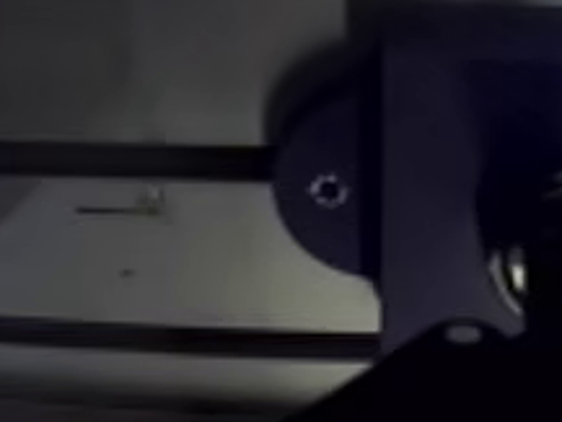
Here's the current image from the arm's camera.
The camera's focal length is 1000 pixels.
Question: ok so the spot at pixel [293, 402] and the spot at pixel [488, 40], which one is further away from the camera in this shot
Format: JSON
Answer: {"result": "spot at pixel [293, 402]"}

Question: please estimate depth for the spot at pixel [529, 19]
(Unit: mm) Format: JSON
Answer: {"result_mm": 179}

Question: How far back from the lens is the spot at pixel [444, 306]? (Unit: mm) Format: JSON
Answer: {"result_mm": 195}

